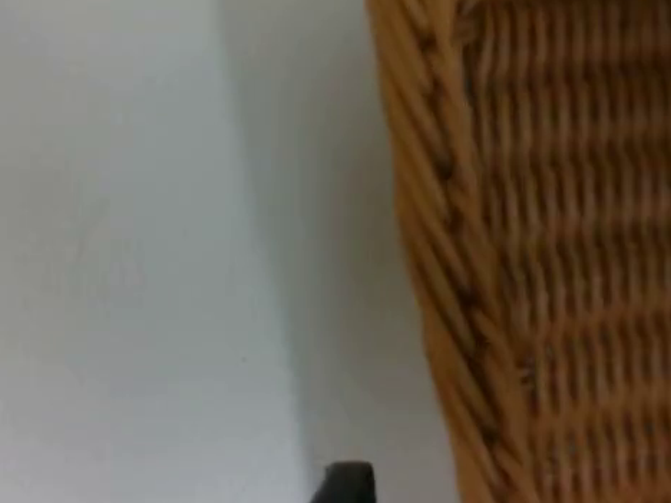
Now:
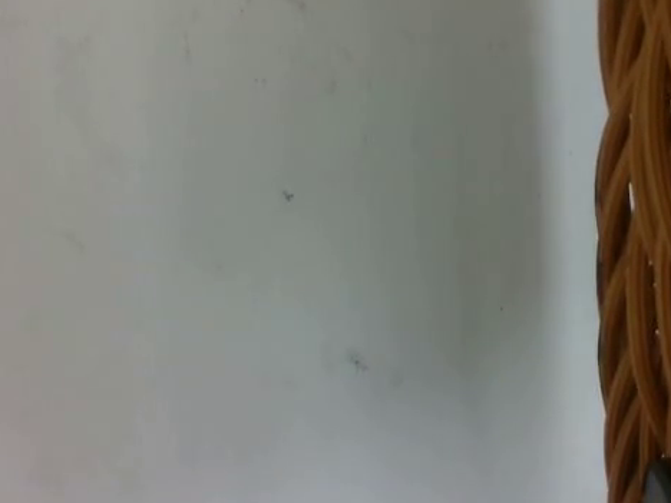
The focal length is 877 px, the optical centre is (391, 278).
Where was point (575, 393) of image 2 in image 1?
out of view
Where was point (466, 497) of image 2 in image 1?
out of view
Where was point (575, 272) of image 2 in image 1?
out of view
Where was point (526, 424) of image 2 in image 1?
out of view
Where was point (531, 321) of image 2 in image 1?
out of view
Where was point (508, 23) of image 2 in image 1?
out of view
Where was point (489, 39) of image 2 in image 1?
out of view
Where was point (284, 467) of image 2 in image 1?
out of view
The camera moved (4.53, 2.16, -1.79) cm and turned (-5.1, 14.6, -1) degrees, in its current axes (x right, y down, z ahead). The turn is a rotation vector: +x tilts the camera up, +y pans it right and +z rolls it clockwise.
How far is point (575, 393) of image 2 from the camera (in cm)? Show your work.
Match in image 1: out of view, so can't triangulate
Estimated depth ≈ 34.6 cm
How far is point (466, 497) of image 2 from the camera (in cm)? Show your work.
Match in image 1: out of view, so can't triangulate
Estimated depth ≈ 32.1 cm
